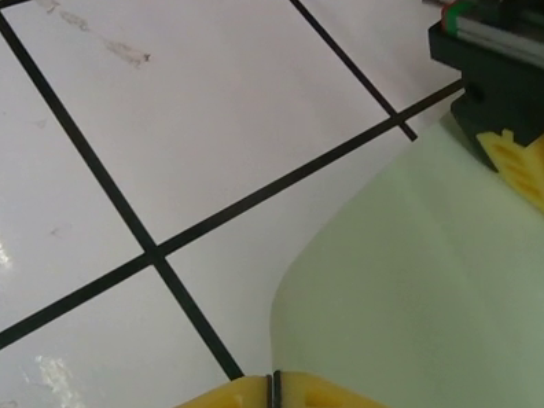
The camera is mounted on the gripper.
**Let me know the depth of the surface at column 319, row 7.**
Estimated at 8.3 inches.

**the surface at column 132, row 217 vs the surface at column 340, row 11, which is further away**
The more distant is the surface at column 340, row 11.

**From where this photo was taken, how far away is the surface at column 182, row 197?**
Roughly 6.3 inches.

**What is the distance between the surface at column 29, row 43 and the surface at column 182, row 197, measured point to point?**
My estimate is 2.8 inches.

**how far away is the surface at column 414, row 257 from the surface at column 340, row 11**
Looks like 4.1 inches.

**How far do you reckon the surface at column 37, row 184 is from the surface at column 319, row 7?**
Straight line: 4.9 inches.

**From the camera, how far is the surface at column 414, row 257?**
Approximately 6.6 inches.

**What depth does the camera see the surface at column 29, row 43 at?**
Roughly 6.7 inches.

